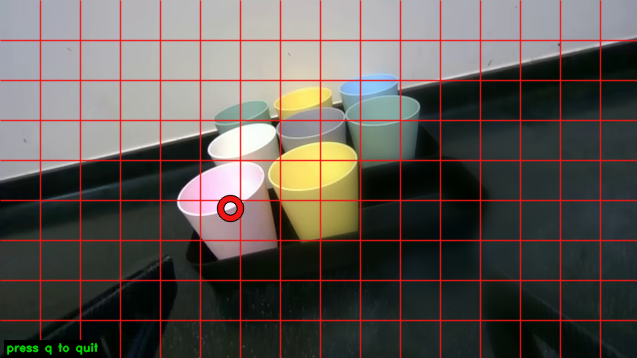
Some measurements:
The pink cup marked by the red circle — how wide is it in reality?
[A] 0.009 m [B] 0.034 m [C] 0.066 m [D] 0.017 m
[C]
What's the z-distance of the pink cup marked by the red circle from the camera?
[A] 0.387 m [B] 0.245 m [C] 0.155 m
[B]
